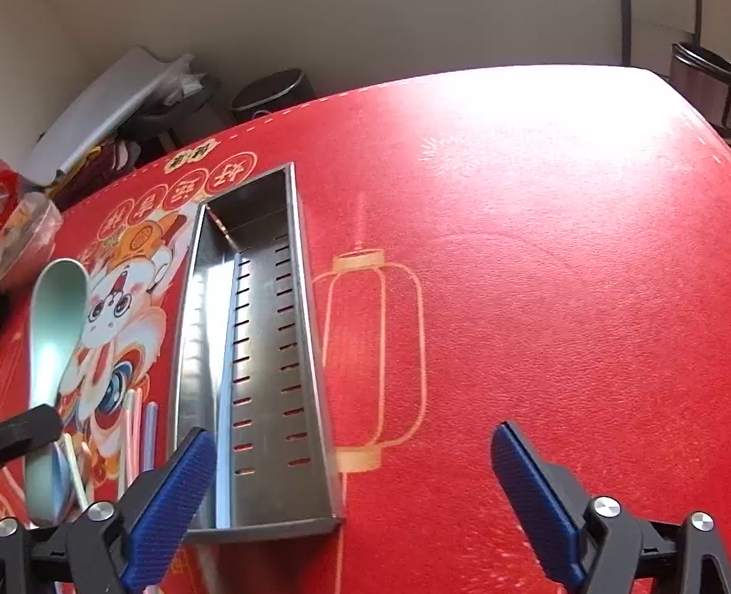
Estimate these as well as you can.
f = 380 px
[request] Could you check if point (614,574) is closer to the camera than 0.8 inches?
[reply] No.
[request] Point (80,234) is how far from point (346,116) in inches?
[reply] 18
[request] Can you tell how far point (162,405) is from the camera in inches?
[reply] 10
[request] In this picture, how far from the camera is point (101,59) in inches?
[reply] 36
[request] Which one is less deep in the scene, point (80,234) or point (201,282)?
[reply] point (201,282)
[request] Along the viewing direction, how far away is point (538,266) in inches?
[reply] 9
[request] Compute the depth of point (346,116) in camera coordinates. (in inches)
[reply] 17
